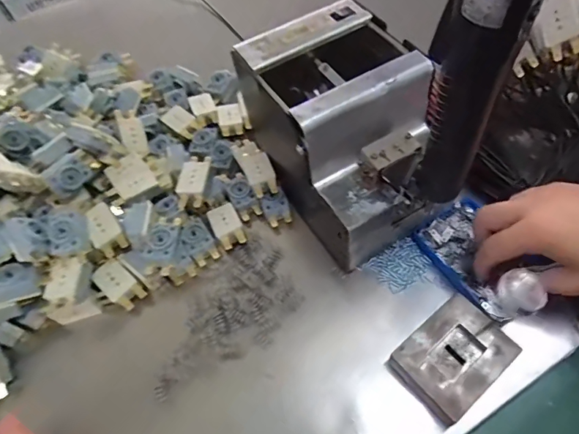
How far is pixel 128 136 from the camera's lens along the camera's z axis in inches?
19.10

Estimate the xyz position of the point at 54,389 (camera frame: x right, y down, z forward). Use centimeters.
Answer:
(-21.3, 15.7, 40.0)

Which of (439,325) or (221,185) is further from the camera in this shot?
(221,185)

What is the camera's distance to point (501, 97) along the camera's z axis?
440 mm

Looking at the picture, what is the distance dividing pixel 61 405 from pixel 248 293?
0.194 m

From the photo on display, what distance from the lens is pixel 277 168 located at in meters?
0.432

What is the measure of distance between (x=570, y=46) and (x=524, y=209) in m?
0.156

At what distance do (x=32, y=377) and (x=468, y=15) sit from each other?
0.442 metres

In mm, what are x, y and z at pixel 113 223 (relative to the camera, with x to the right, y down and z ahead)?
(-163, 6, 407)

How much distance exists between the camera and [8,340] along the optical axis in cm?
39.9

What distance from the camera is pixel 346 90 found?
1.062ft

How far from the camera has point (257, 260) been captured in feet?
1.366

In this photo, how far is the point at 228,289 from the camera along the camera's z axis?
394mm

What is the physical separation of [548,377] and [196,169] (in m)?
0.368

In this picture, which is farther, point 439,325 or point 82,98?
point 82,98

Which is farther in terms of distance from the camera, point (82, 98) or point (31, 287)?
point (82, 98)

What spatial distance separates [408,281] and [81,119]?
1.320ft

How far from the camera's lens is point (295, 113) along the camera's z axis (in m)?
0.314

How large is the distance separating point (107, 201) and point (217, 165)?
0.116 m

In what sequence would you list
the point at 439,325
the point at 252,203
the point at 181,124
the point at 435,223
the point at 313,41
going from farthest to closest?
the point at 181,124, the point at 252,203, the point at 435,223, the point at 313,41, the point at 439,325

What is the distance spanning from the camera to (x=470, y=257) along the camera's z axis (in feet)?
1.268

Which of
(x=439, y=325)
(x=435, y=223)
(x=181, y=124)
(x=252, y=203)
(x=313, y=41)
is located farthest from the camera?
(x=181, y=124)

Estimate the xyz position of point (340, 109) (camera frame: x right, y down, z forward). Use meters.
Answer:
(0.039, -0.081, 0.318)
